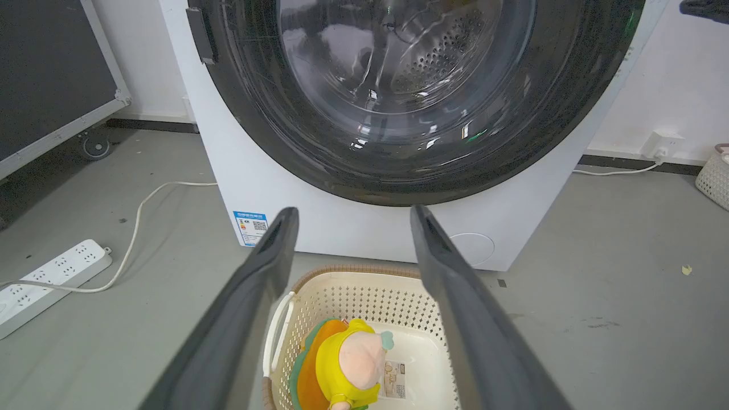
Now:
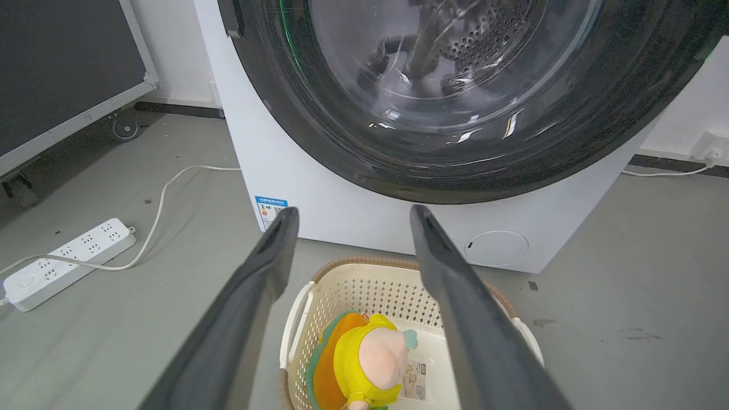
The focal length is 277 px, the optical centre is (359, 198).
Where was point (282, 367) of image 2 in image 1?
[266, 375]
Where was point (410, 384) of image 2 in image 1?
[390, 384]
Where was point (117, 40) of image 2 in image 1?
[86, 59]
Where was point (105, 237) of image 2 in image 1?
[80, 259]
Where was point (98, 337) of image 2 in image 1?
[76, 361]
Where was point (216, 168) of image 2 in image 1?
[192, 184]
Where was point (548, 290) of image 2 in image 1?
[516, 286]
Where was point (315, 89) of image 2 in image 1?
[287, 107]
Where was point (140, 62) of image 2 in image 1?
[111, 80]
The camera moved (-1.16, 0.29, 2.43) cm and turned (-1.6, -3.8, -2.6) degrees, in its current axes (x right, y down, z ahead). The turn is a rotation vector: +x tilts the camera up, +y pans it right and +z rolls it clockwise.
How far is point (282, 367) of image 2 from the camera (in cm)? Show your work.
Match in image 1: (266, 375)
Lens distortion: small
Without the rotation = (266, 375) rotated by (1.6, 3.8, 2.6) degrees = (280, 357)
Disparity in y = 357 - 367 = -10 px
Pixels from centre = 357 - 198 = 159 px
Depth = (focal length × move down - pixels from centre × move ahead) / disparity = (277 × 0.29 - 159 × 2.43) / (-10) = (80.33 - 386.37) / (-10) = -306.04 / (-10) = 30.6 cm
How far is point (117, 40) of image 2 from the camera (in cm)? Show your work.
Match in image 1: (86, 59)
Lens distortion: too large to triangulate
Estimated depth ≈ 83.5 cm
